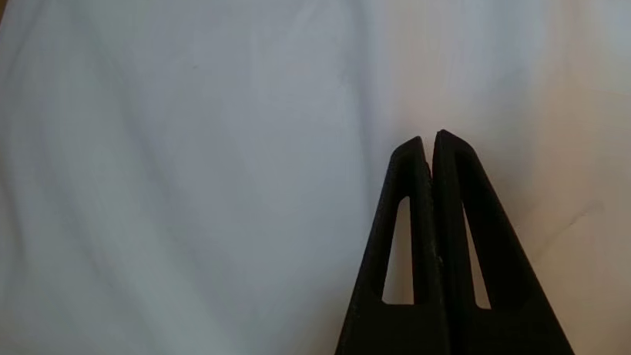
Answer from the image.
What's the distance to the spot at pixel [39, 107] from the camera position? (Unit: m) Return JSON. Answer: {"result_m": 0.187}
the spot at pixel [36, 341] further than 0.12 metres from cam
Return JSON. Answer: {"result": true}
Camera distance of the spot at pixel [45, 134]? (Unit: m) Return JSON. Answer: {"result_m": 0.183}
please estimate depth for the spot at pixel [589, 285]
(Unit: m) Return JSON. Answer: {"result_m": 0.132}
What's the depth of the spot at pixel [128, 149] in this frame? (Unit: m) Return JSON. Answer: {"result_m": 0.171}
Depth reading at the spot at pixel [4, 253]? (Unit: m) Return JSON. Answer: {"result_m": 0.192}
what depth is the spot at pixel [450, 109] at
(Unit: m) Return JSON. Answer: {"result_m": 0.144}
